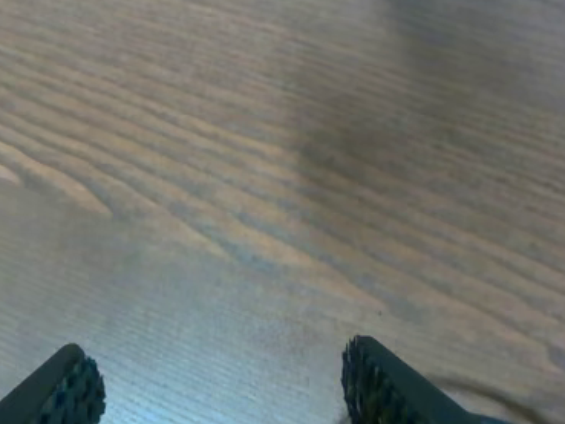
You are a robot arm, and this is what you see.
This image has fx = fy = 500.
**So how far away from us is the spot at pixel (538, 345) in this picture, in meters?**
0.269

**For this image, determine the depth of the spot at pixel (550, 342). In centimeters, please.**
26.9

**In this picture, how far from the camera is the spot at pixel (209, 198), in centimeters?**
27.9

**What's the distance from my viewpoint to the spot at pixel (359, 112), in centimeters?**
28.8

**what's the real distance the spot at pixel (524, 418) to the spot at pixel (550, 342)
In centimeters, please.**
4.0

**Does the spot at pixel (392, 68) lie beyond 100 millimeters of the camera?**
yes

